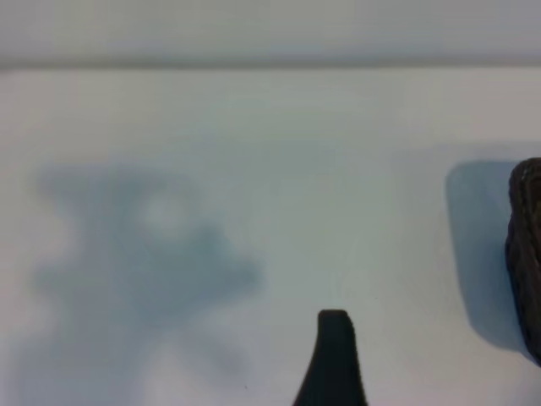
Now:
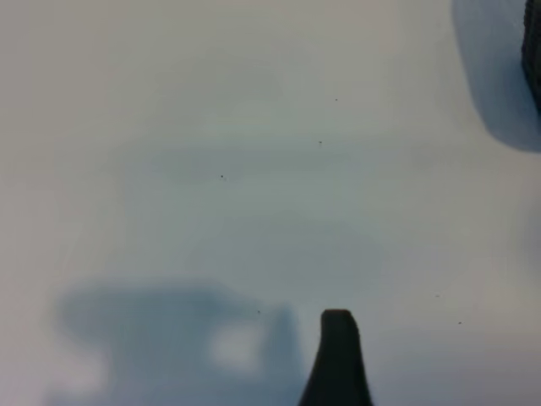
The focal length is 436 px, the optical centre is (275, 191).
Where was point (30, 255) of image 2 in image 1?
out of view
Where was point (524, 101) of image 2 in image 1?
[505, 292]
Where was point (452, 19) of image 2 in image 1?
[447, 190]
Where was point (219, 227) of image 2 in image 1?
out of view
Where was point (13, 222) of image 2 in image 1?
out of view
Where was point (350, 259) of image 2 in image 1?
out of view
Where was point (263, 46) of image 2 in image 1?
[273, 216]
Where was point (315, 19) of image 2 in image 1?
[322, 184]
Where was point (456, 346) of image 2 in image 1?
out of view
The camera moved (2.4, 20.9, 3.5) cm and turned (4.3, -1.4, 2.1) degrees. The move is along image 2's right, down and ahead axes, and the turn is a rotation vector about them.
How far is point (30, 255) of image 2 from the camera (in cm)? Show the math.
In image 1: out of view, so can't triangulate
Depth ≈ 31.6 cm
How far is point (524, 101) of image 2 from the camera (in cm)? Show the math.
In image 1: (505, 292)
Lens distortion: small
Without the rotation = (505, 292) rotated by (-4.3, 1.4, -2.1) degrees = (528, 320)
Parallax in y = 320 - 101 = 219 px
Pixels from centre = 320 - 191 = 129 px
Depth = (focal length * move down - pixels from centre * move ahead) / parallax = (436 * 20.9 - 129 * 3.5) / 219 = (9112.4 - 451.5) / 219 = 8660.9 / 219 = 39.5 cm
